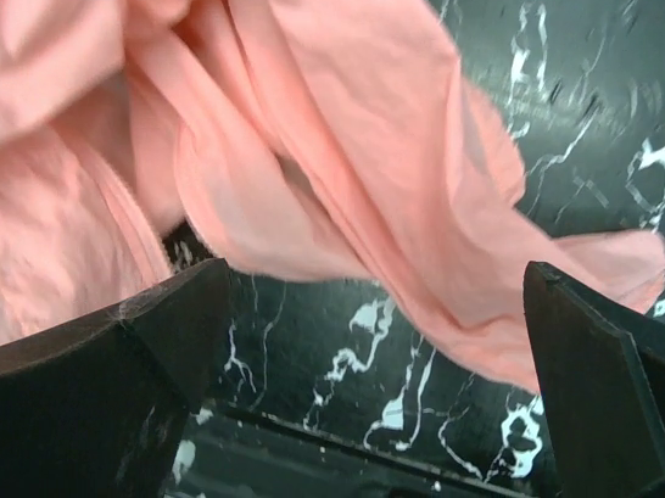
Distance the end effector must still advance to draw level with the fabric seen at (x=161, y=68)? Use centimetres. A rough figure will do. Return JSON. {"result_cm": 14}
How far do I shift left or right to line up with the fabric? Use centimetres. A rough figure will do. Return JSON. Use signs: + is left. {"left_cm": 11}
